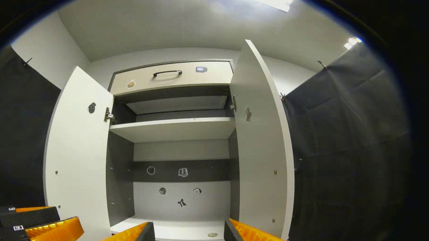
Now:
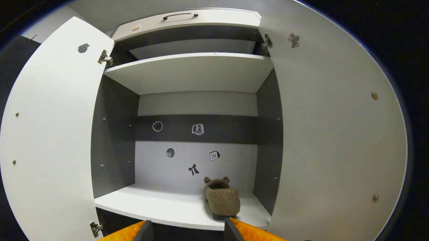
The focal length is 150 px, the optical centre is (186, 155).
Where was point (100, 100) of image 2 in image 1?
[108, 153]
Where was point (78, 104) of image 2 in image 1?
[94, 159]
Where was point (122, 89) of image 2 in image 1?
[121, 140]
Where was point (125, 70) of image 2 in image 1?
[126, 128]
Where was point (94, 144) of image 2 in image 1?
[107, 188]
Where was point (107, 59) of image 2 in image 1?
[110, 116]
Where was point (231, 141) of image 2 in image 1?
[209, 179]
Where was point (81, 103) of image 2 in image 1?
[96, 158]
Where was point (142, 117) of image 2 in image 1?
[137, 162]
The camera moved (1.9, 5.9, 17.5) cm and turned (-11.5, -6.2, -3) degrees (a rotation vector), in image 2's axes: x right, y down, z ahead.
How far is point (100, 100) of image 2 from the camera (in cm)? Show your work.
In image 1: (108, 153)
Lens distortion: too large to triangulate
Estimated depth ≈ 37.9 cm
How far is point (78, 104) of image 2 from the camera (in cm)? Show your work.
In image 1: (94, 159)
Lens distortion: too large to triangulate
Estimated depth ≈ 29.8 cm
